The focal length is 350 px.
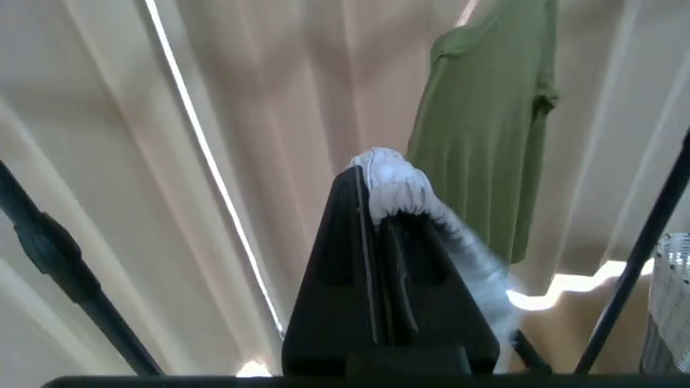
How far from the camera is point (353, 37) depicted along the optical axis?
48.4cm

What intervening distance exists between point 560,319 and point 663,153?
1.678ft

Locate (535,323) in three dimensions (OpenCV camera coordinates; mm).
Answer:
(560, 379, 1009)

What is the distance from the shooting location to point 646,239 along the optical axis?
513 mm

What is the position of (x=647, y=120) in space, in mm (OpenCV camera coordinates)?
(632, -149, 723)

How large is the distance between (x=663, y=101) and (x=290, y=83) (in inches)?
29.59

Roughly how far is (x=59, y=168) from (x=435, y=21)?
571 millimetres

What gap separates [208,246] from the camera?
0.61 m

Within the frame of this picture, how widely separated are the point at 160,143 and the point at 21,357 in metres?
0.56

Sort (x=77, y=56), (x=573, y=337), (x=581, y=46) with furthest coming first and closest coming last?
1. (x=573, y=337)
2. (x=581, y=46)
3. (x=77, y=56)

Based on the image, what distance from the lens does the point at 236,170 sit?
1.804 feet

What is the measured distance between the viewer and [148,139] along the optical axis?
49.4 cm

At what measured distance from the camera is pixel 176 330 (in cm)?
72.4

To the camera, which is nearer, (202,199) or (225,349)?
(202,199)

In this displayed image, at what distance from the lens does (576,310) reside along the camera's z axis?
40.04 inches

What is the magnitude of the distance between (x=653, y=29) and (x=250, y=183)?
2.415 ft

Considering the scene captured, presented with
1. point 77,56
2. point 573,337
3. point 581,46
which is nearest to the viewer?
point 77,56

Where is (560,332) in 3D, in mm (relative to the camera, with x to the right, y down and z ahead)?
(615, 394, 982)

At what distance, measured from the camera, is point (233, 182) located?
1.836ft

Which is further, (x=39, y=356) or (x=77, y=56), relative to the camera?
(x=39, y=356)

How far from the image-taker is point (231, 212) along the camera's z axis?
0.59 meters

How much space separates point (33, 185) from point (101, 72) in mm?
202

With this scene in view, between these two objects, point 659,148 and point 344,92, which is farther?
point 659,148
